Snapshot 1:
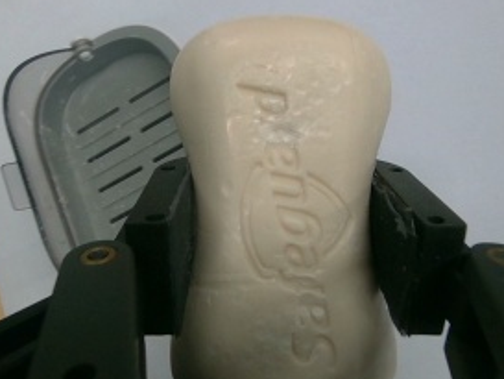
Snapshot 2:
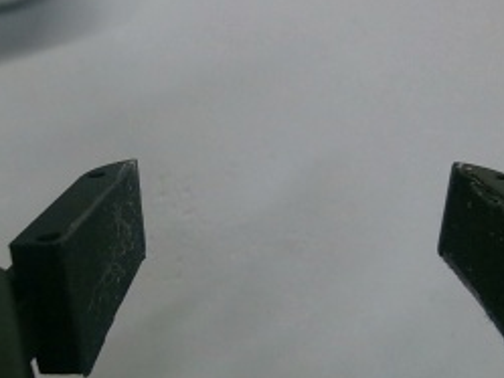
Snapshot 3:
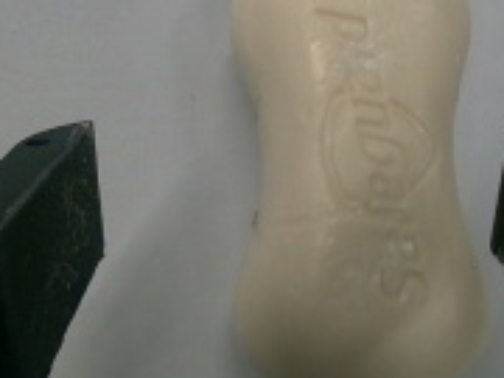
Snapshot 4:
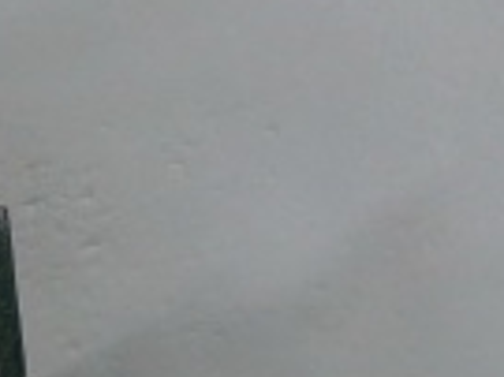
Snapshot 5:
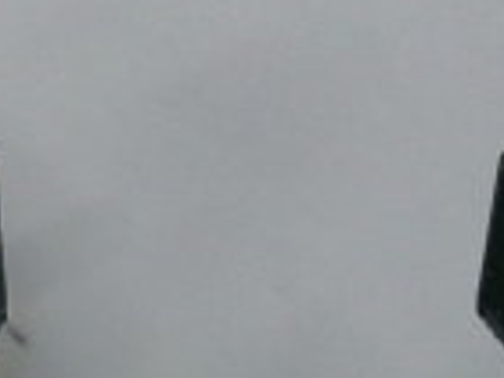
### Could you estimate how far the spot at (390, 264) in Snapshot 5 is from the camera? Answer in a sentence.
It's 22.5cm away.

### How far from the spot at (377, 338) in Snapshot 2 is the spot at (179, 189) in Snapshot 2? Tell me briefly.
Just about 8.8cm.

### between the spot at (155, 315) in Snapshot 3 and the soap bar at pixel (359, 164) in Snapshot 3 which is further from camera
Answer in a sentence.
The more distant is the spot at (155, 315) in Snapshot 3.

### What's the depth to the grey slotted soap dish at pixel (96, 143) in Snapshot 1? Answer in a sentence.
The depth is 17.9cm.

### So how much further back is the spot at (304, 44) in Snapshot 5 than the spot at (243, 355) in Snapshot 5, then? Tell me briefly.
by 3.7cm

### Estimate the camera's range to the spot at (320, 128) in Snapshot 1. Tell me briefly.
Somewhere near 7.8cm.

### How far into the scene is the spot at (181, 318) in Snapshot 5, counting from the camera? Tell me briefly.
21.1cm from the camera.

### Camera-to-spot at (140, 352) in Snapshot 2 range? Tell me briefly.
Approximately 13.6cm.

